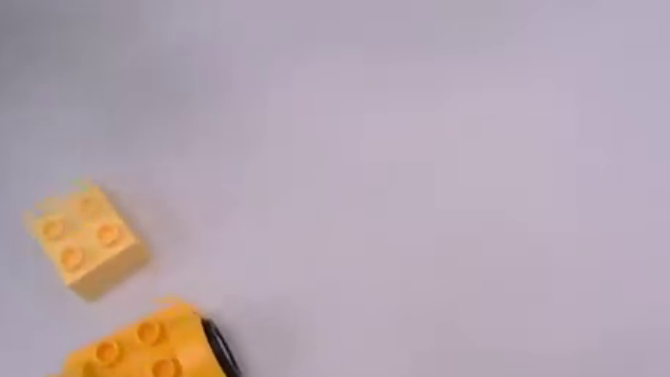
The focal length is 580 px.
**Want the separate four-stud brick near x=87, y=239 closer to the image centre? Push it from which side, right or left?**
left

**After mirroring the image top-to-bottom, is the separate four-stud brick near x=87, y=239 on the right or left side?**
left

